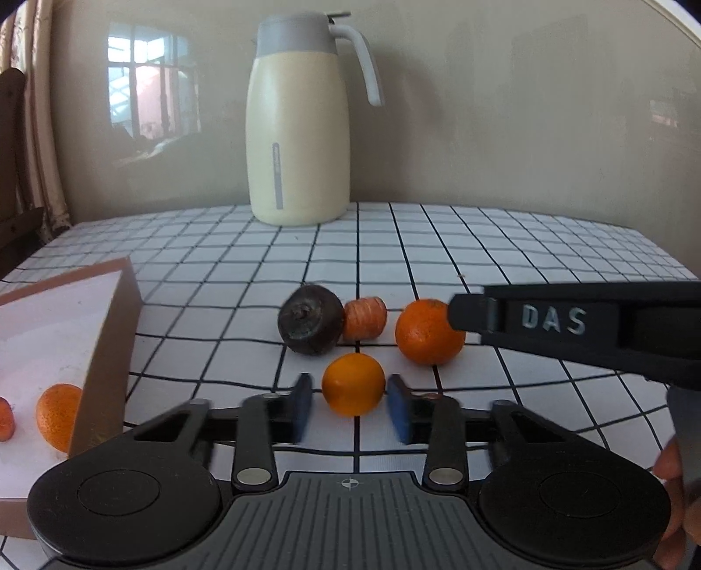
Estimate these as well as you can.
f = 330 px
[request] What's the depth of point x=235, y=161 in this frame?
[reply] 47.4 cm
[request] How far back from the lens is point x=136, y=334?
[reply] 21.5 cm
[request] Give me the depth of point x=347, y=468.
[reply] 13.9 cm
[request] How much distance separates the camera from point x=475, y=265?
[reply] 31.1 cm
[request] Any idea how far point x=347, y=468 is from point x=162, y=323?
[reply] 18.3 cm
